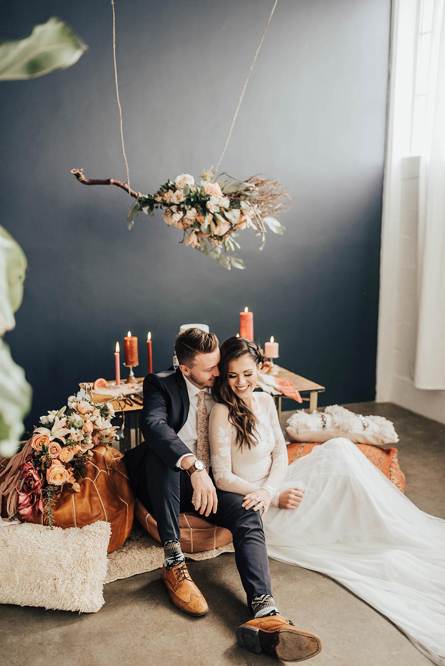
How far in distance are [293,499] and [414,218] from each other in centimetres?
250

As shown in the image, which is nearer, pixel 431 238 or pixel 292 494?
pixel 292 494

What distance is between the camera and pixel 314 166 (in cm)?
370

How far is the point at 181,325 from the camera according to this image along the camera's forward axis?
358 centimetres

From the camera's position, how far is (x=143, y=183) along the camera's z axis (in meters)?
3.32

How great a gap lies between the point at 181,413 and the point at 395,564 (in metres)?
0.96

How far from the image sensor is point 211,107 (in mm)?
3400

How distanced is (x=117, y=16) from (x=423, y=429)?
3135mm

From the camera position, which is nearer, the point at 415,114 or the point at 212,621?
the point at 212,621

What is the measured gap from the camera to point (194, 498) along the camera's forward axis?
1.94 metres

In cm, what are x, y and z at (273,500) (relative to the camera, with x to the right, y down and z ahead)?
(20, 64, 210)

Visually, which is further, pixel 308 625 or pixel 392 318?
pixel 392 318

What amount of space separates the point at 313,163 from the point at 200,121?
83 cm

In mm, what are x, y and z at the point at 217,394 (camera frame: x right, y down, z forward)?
(-21, 248, 2209)

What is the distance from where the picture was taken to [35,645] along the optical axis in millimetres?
1679

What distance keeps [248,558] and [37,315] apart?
202 centimetres

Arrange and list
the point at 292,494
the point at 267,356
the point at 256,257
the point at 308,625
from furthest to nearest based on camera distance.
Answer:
the point at 256,257 > the point at 267,356 > the point at 292,494 > the point at 308,625

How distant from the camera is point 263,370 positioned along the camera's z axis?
3199 mm

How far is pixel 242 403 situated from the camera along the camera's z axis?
7.12ft

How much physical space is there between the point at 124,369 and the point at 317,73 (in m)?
2.31

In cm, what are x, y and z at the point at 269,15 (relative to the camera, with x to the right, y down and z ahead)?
(29, -199, 344)

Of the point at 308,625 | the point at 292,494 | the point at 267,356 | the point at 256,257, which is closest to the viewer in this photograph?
the point at 308,625

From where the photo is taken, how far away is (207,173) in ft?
9.50
